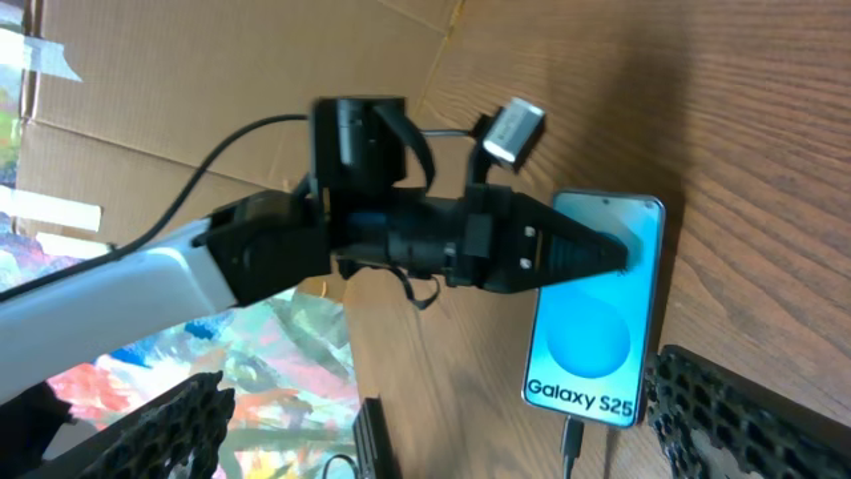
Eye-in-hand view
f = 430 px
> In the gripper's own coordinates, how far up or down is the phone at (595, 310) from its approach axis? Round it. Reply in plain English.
It's 9 cm down in the gripper's frame.
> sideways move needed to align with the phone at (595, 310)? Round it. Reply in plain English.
About 11 cm to the right.
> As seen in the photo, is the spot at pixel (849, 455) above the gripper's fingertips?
No.
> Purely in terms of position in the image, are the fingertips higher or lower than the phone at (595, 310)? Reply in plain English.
In the image, the fingertips appear lower than the phone at (595, 310).
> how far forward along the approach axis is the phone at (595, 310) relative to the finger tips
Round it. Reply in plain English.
16 cm from the fingertips.
